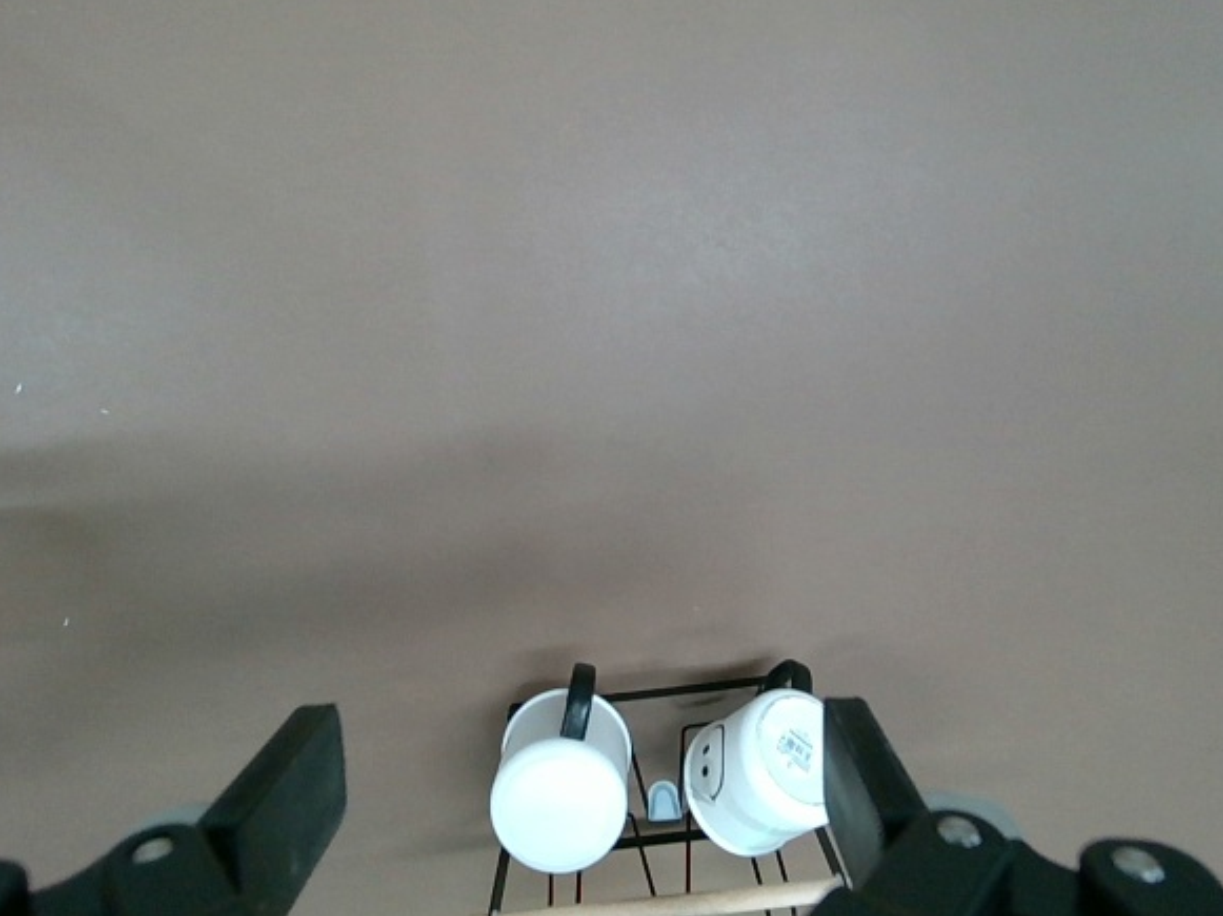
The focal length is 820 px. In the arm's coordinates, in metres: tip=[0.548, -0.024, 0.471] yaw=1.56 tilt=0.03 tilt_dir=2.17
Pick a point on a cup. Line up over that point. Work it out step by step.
Cup: pixel (560, 784)
Going straight down, the gripper lands at: (605, 435)
Gap right in the picture ≈ -0.031 m
Gap up in the picture ≈ -0.204 m
Picture right, in the arm's axes = (cos(yaw), sin(yaw)) = (cos(1.56), sin(1.56)) = (0.011, 1.000)
Picture up, in the arm's axes = (-sin(yaw), cos(yaw)) = (-1.000, 0.011)
Move = gap right · picture right + gap up · picture up = -0.031 · (0.011, 1.000) + (-0.204) · (-1.000, 0.011) = (0.204, -0.033) m
Target = tip + move = (0.548, -0.024) + (0.204, -0.033) = (0.752, -0.057) m
Length of the move = √(0.204² + (-0.033)²) = 0.207 m
Lined up before the move (within 0.02 m)? 0.207 ≥ 0.02, so no
